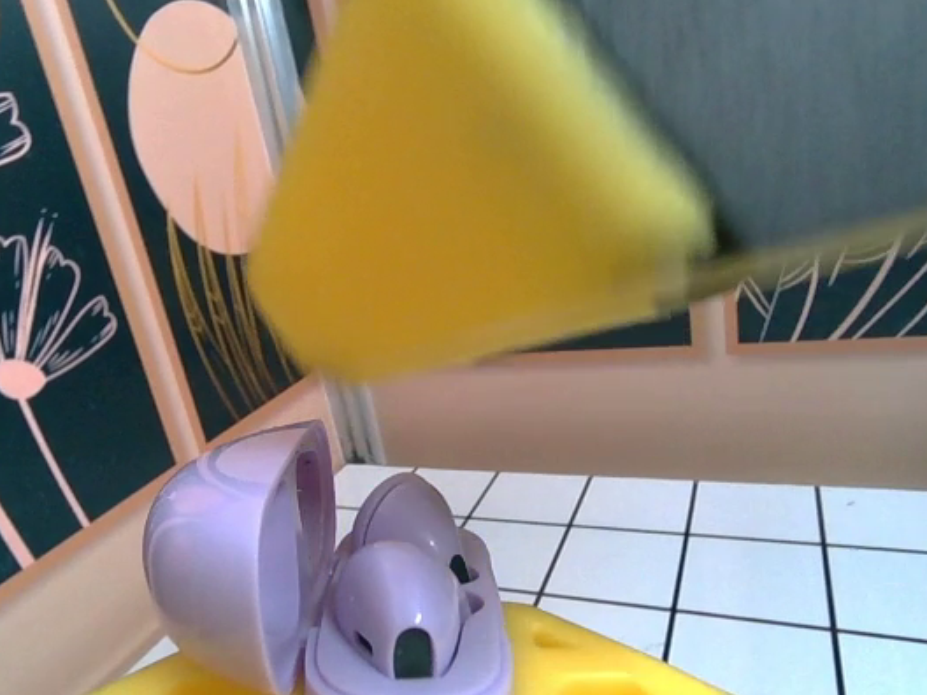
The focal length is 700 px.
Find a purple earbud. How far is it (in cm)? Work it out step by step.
Pixel: (395, 597)
Endpoints: (396, 541), (396, 676)
Apparent span = 676 − 541 = 135 px
Real span ≈ 1.3 cm
Distance = focal length × real span / apparent span = 700 × 1.3 / 135 = 6.7 cm
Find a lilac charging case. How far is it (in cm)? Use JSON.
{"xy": [244, 560], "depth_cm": 6.1}
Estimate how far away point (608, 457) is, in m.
0.765
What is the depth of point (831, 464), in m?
0.665
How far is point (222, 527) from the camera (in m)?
0.063
